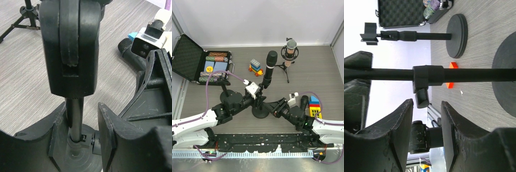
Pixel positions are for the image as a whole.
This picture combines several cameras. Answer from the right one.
Prompt: What's the remaining forward stroke to the collar at (428, 77) (cm)? A rough figure will do. Digits only.
Response: 2

